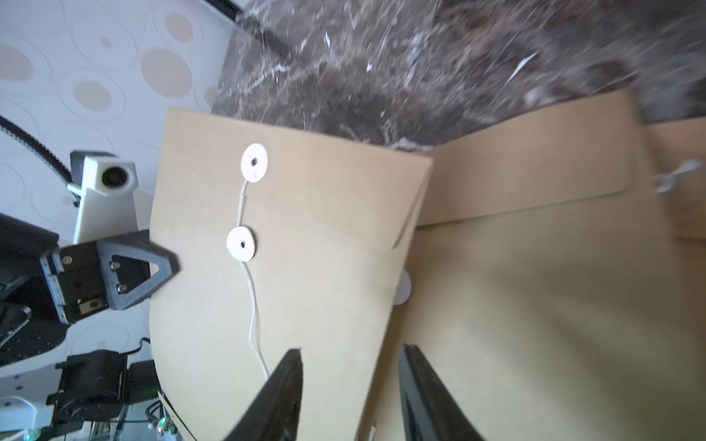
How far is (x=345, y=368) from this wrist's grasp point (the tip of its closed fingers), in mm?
64

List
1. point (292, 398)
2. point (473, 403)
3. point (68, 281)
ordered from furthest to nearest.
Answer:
1. point (68, 281)
2. point (473, 403)
3. point (292, 398)

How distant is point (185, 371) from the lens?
0.817 ft

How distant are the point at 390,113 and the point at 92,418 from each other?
1.875 feet

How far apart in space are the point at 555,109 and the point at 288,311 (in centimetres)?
19.0

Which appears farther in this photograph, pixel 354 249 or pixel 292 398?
pixel 354 249

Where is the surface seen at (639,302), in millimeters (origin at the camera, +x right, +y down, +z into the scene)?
(114, 31, 97)

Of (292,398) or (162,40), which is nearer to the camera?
(292,398)

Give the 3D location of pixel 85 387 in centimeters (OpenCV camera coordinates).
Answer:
(-39.9, 23.6, 36.9)

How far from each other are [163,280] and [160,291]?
3.5 centimetres

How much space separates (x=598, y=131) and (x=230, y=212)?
22.3 centimetres

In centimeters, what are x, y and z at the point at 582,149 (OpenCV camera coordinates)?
(10.7, -3.0, 11.5)

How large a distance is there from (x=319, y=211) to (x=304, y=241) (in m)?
0.02

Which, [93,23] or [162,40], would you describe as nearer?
[93,23]

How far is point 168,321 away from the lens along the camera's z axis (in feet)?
0.82

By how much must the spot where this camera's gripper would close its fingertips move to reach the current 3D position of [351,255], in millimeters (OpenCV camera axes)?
(-1, -31, 46)

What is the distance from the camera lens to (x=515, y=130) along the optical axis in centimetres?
13.6

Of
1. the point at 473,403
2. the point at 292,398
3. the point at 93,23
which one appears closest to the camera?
the point at 292,398

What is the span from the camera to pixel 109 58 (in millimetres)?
550

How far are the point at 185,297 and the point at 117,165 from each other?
0.14 meters

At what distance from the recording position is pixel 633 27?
116 mm

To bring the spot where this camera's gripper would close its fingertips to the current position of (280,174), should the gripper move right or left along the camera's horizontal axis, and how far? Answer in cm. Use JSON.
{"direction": "left", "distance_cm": 4.8}

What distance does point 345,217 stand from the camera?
0.14 meters

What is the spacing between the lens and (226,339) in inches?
8.20

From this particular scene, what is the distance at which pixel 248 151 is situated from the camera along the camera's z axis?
0.17 m

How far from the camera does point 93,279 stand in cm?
23.3

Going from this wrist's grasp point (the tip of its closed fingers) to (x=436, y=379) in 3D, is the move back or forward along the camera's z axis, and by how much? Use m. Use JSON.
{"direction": "back", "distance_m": 0.021}
